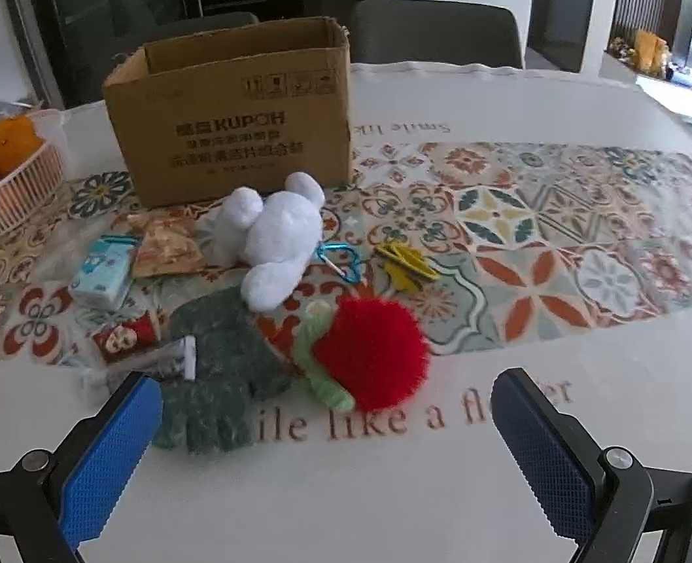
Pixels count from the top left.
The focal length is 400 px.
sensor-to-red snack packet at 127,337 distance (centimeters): 28.2
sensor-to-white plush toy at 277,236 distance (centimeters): 30.7
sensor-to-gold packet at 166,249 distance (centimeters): 33.4
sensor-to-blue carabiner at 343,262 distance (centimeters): 35.3
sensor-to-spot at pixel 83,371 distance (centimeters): 27.9
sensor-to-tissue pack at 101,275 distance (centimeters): 31.0
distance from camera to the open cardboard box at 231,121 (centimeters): 34.1
